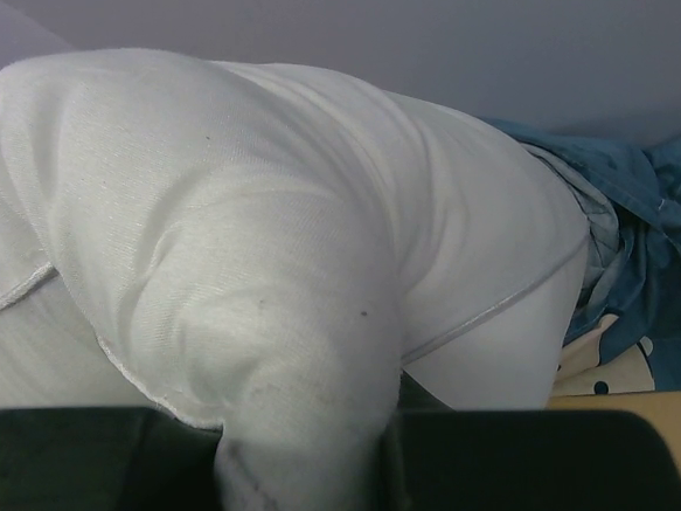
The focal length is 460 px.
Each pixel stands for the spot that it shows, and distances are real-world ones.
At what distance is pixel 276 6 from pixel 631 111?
0.376 metres

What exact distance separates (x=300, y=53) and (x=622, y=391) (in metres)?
0.494

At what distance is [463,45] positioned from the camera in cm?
44.5

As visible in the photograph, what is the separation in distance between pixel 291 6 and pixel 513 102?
10.03 inches

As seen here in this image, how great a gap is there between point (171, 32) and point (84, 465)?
2.060 ft

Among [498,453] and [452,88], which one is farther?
[452,88]

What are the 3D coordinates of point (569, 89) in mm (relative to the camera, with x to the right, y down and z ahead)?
(230, -167, 459)

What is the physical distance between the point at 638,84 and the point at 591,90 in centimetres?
4.0

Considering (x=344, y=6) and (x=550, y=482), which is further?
(x=344, y=6)

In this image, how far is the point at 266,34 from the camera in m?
0.516

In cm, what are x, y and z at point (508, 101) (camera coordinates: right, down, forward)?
(18.4, -16.9, 50.2)

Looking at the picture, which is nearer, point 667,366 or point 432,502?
point 432,502

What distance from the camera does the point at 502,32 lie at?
16.35 inches

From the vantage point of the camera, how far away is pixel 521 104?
0.501 meters

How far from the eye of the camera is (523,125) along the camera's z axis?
20.91 inches

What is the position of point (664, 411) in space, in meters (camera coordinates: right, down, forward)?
(0.302, 0.145, 0.418)

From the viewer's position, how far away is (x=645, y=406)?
42.9 cm

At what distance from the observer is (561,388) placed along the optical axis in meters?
0.483

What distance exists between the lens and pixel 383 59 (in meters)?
0.498

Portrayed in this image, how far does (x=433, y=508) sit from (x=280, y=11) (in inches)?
20.68

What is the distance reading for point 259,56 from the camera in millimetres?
552
